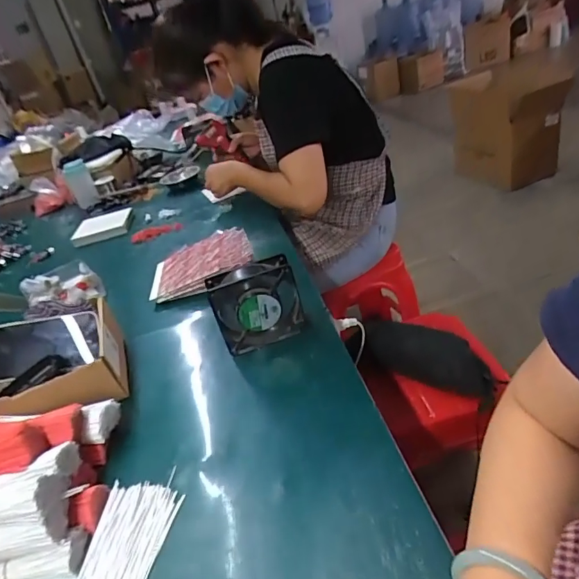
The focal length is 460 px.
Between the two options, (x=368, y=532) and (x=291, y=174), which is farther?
(x=291, y=174)

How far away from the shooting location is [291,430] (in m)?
0.543

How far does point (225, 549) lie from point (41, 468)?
207 mm

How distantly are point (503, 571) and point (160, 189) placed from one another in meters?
1.295

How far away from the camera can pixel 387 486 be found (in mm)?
451

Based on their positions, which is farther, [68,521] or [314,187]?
[314,187]

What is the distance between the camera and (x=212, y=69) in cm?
98.4

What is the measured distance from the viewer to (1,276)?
44.21 inches

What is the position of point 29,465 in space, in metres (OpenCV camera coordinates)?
(-0.275, 0.186, 0.489)

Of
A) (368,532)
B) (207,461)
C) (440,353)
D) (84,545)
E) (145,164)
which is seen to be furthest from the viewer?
(145,164)

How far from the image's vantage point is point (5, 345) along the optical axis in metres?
0.651

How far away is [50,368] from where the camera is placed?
64.4 centimetres

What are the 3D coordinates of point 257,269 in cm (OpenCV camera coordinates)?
(-4.3, -2.7, 62.2)

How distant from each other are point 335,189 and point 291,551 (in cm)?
89.1

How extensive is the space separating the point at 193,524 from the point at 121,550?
7.1 cm

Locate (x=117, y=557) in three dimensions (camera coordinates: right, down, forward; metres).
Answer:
(-0.167, 0.262, 0.449)

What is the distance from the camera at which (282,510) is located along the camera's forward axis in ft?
1.494

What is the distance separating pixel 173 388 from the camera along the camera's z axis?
699mm

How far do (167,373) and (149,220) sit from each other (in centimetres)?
60.7

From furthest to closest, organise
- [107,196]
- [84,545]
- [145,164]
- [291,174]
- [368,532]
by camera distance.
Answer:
1. [145,164]
2. [107,196]
3. [291,174]
4. [84,545]
5. [368,532]

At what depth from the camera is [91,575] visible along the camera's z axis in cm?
43.9

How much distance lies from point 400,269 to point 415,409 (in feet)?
2.196

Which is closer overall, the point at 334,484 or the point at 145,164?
the point at 334,484
